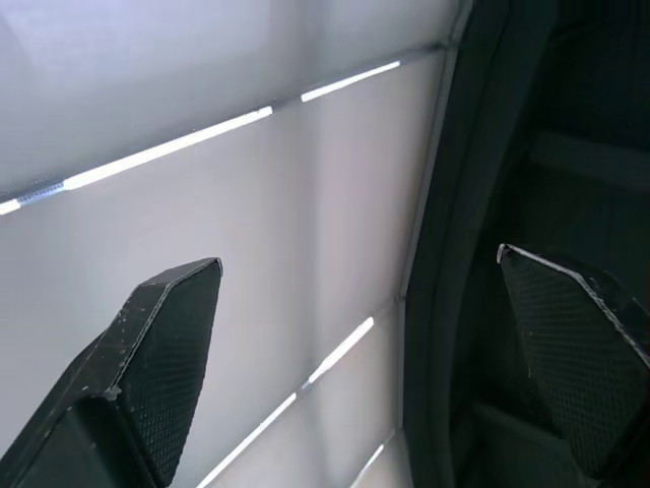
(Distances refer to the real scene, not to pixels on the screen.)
Euclidean distance pixel column 558, row 315 to pixel column 81, row 377:
0.09m
proximity winner pixel column 541, row 314 vs pixel column 137, row 343:
Pixel column 137, row 343
pixel column 535, row 299 distance from lens:
0.09m
pixel column 574, row 347 range from camera:
0.08m
estimated depth of pixel column 81, row 377:
0.06m
